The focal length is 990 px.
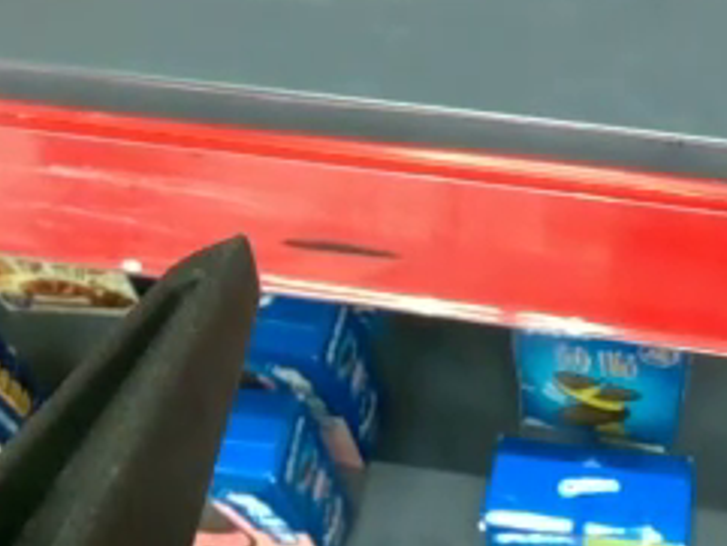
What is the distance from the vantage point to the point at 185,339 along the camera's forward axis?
103 mm

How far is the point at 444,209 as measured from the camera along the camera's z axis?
0.714 feet

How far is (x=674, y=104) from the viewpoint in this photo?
20.6 cm

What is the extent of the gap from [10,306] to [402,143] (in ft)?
1.693

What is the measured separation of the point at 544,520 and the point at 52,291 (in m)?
0.367

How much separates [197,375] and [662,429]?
0.464 meters

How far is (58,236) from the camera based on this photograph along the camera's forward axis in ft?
0.852

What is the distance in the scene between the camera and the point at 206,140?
0.751 ft

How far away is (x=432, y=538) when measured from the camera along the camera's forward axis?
55.1cm

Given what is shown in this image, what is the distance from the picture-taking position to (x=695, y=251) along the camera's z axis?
20.3 cm

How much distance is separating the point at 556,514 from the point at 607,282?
24.3 cm

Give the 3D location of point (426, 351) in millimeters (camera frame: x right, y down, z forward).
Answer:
(40, 49, 618)

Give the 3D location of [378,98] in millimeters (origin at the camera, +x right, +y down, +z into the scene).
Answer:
(4, -38, 221)

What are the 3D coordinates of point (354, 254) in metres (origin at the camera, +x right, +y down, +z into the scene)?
(-0.001, -0.004, 0.234)

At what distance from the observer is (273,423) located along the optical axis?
479mm

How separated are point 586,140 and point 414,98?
0.039 m

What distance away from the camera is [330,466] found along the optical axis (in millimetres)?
527

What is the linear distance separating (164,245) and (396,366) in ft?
1.239
